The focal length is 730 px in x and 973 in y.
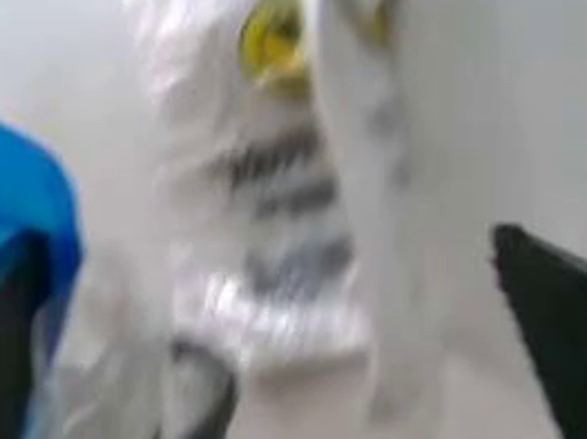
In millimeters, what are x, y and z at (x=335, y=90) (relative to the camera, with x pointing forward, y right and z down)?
(384, 20, -50)

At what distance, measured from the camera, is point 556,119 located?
0.449 metres

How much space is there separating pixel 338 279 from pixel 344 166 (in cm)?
16.1

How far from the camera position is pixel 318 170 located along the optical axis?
51.6 centimetres

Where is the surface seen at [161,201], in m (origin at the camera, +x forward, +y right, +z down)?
(0.580, -0.108, -0.011)

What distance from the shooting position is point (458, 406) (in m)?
0.500

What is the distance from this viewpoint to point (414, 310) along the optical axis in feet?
1.394

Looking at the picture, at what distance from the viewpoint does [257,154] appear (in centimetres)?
53.3

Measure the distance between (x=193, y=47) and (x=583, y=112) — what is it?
0.260 meters

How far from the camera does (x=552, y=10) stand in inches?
17.38

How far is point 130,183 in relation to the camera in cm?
59.8

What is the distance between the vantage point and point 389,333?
15.53 inches

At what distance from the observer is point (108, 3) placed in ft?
1.927

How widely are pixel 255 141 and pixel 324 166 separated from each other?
0.053m

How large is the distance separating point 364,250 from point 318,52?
79 mm

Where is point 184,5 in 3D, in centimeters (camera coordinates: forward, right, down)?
(53.1, -8.2, -11.7)

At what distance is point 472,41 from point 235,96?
163mm
